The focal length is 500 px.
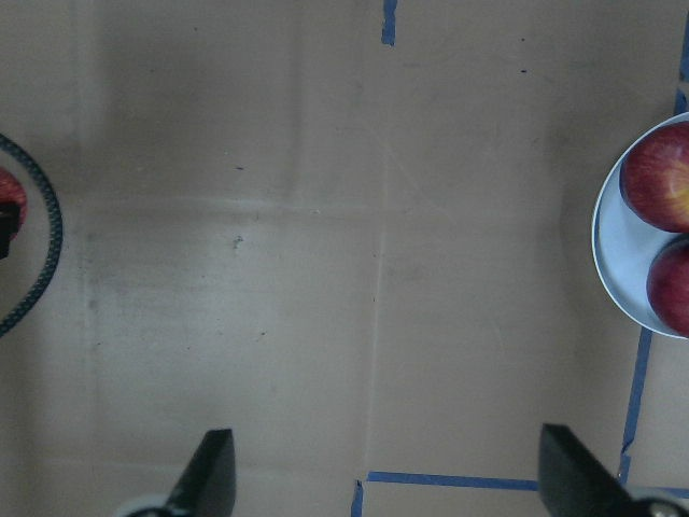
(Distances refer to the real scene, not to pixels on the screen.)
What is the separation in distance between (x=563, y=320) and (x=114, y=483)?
422mm

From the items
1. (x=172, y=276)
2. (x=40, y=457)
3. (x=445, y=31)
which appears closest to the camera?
(x=445, y=31)

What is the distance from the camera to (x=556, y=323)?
0.42 metres

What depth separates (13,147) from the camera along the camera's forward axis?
40.3cm

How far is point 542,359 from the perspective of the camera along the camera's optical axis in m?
0.43

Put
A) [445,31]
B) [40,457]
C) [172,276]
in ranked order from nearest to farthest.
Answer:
[445,31], [172,276], [40,457]

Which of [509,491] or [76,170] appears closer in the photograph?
[76,170]

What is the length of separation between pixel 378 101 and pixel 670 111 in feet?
0.75

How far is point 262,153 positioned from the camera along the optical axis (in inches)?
15.91

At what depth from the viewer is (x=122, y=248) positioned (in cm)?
41.8

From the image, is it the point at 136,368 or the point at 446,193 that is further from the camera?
the point at 136,368

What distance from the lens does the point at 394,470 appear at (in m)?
0.44

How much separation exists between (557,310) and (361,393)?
180 millimetres

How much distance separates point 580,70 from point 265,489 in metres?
0.44

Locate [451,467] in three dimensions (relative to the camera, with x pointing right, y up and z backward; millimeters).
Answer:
(93, -185, -443)

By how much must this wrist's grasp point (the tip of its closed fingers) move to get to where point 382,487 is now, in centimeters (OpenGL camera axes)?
(2.0, -14.7, -28.7)

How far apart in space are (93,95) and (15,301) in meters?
0.19

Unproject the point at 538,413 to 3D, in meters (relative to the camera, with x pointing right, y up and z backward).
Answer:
(0.166, -0.134, -0.434)

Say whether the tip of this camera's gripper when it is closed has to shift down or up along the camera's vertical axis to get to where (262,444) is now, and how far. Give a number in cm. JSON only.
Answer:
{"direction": "down", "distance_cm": 10.7}

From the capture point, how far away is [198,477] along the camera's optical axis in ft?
0.39

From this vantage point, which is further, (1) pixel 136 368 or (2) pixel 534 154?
(1) pixel 136 368

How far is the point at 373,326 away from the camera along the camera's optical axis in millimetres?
425

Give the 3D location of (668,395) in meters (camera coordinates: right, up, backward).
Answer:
(0.277, -0.118, -0.430)

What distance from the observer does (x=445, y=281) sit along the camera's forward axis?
418mm

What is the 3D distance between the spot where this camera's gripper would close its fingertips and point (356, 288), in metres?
0.26

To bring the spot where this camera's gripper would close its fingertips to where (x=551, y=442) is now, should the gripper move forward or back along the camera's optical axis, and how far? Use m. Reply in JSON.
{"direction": "back", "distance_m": 0.024}

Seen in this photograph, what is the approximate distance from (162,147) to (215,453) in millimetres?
331
